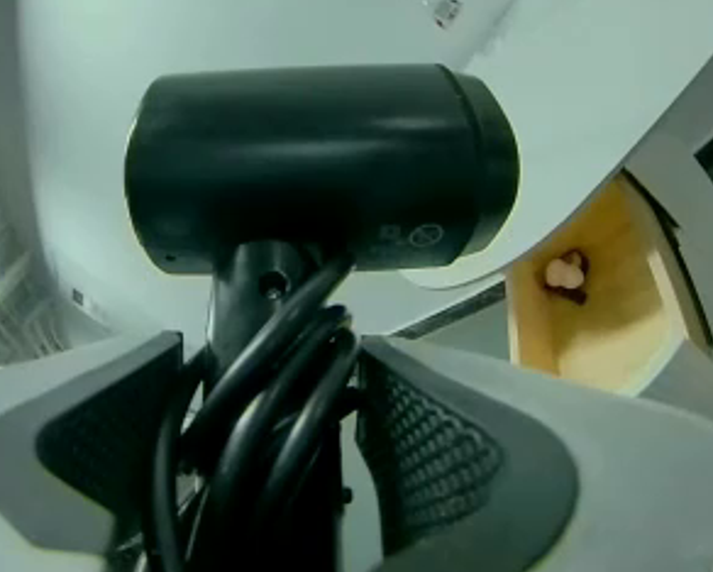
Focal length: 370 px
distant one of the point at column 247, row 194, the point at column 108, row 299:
point at column 108, row 299
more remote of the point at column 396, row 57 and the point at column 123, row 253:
point at column 123, row 253
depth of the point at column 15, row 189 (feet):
6
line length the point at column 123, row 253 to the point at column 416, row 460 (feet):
8
